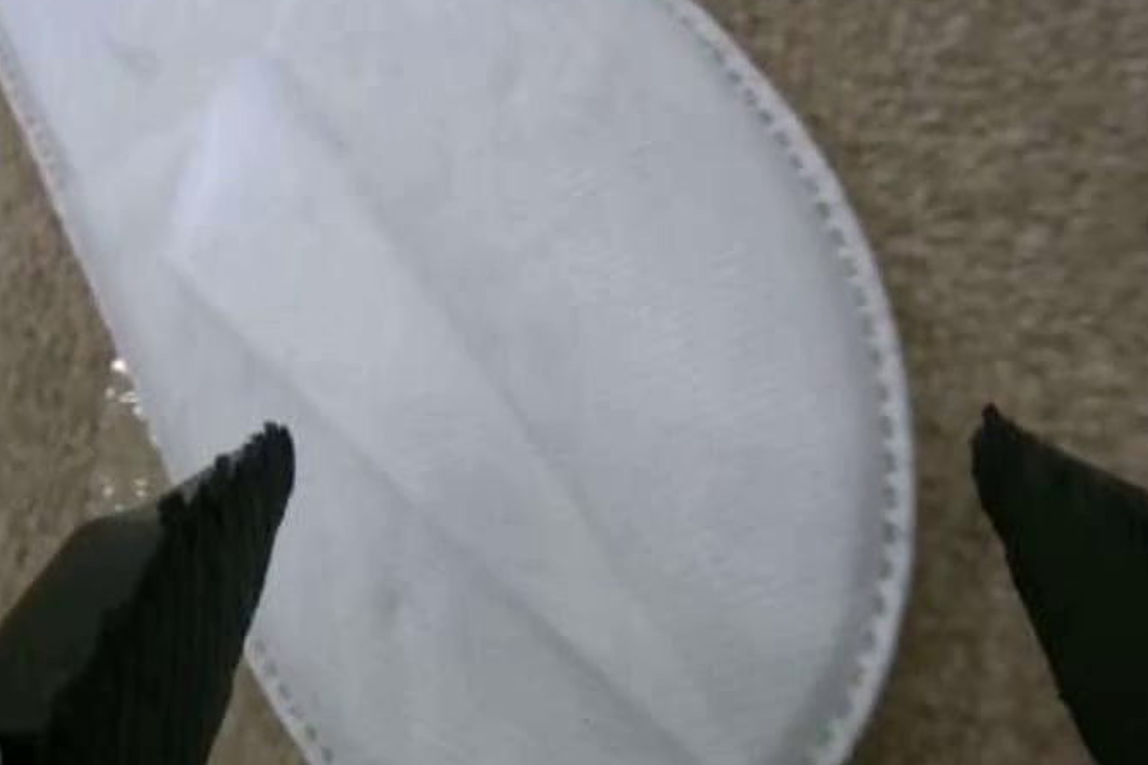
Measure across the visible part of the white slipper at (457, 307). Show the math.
Real size ≈ 12.1 cm
Endpoints: (157, 440), (814, 149)
Size in the image = sqrt((814 - 157)^2 + (440 - 149)^2) = 719 px
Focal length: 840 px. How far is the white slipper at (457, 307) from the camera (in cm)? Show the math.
Depth = focal length * real size / size in the image = 840 * 12.1 / 719 = 14.1 cm
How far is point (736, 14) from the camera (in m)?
0.14
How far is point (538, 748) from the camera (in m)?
0.13
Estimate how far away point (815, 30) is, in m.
0.13
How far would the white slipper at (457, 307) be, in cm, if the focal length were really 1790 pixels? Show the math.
Depth = focal length * real size / size in the image = 1790 * 12.1 / 719 = 30.1 cm
